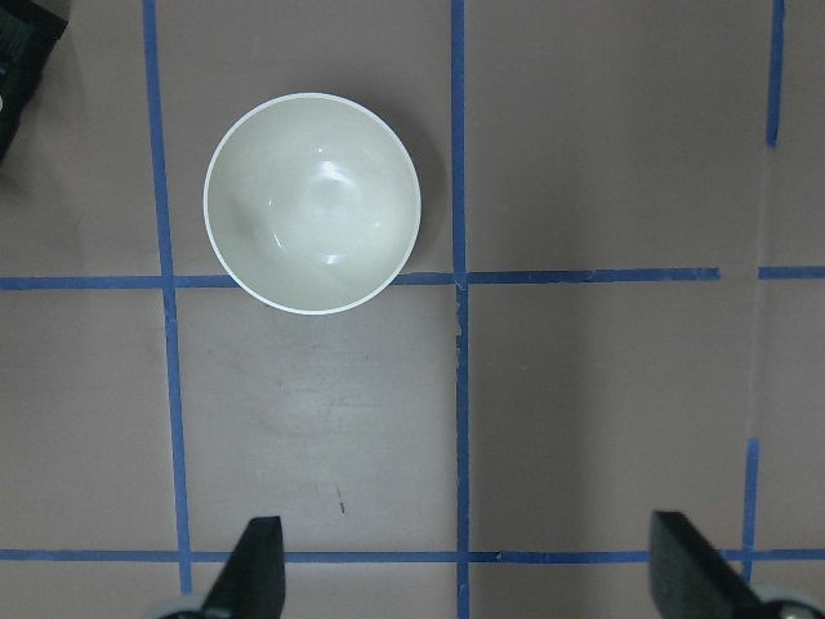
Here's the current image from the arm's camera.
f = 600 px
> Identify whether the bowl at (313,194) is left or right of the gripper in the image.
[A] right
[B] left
[B]
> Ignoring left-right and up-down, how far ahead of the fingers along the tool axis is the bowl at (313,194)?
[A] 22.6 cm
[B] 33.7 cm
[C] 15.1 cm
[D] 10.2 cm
[B]
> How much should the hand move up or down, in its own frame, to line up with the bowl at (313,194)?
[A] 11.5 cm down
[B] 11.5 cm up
[B]
